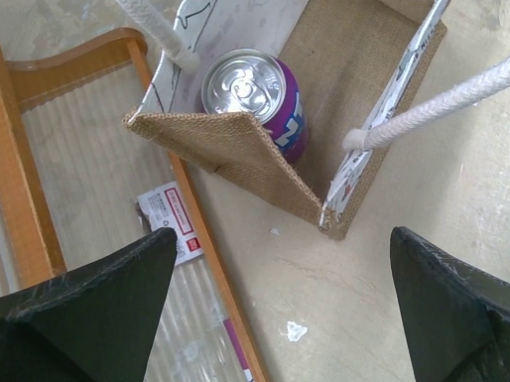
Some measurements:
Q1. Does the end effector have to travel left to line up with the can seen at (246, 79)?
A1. yes

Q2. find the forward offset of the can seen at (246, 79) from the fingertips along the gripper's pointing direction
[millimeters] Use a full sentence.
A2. Along where the gripper points, the separation between its tips and the can seen at (246, 79) is 125 millimeters.

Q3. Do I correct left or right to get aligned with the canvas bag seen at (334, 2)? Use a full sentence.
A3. The lateral correction needed for the canvas bag seen at (334, 2) is to the right.

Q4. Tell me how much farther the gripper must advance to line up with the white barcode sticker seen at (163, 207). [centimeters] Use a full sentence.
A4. For the fingertips to be even with the white barcode sticker seen at (163, 207), the arm must advance 11.8 centimeters.

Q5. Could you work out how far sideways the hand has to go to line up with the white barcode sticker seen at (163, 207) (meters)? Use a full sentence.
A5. The lateral offset of the white barcode sticker seen at (163, 207) from the gripper fingertips is 0.111 meters to the left.

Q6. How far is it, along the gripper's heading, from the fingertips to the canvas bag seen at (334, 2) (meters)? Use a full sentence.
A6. The axial distance from the jaws to the canvas bag seen at (334, 2) is 0.285 meters.

